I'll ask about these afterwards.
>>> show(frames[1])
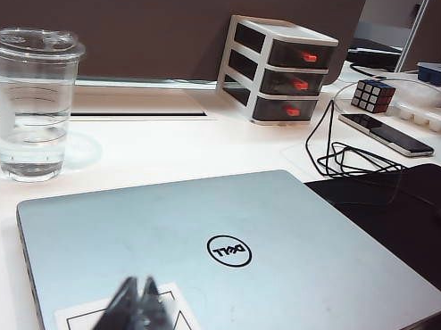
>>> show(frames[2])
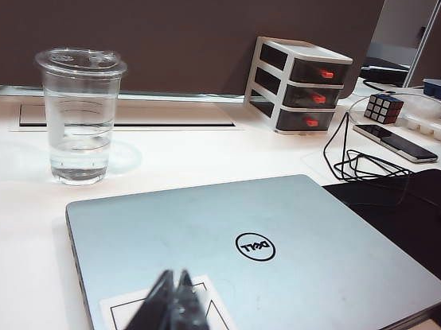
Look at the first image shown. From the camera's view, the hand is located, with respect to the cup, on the right.
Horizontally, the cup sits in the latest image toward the left.
